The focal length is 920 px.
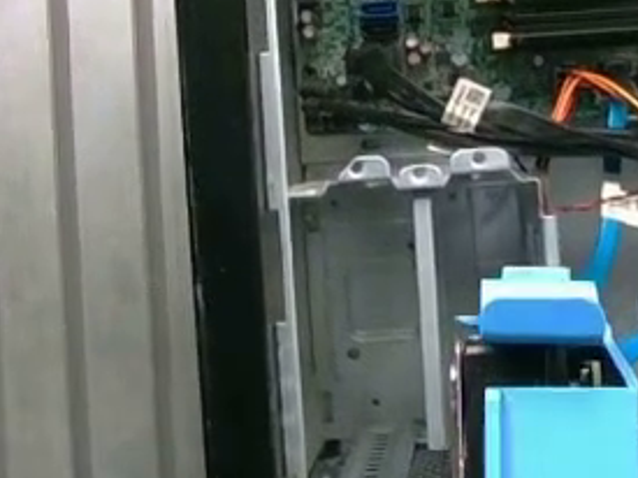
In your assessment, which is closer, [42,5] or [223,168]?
[223,168]

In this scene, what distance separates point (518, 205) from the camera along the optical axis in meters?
0.287

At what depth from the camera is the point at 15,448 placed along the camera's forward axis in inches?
18.49

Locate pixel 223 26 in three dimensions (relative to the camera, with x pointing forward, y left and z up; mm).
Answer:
(257, 26, 59)

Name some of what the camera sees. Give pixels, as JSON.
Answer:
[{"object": "empty cage", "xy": [409, 316]}]

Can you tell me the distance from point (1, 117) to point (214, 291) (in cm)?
23.9

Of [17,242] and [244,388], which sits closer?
[244,388]

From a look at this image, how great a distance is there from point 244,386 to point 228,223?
0.147 feet

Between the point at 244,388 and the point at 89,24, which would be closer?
the point at 244,388

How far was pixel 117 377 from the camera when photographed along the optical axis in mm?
459

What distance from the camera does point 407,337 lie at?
0.429 meters

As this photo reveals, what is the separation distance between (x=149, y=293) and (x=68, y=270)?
1.58 inches

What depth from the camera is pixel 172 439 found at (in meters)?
0.457

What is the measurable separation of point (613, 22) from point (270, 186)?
0.638 feet

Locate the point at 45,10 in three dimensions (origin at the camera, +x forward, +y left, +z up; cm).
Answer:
(44.9, 12.7, 10.8)

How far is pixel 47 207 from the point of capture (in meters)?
0.457

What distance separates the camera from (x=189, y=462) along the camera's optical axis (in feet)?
1.500

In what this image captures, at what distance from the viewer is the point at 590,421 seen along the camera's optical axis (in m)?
0.113
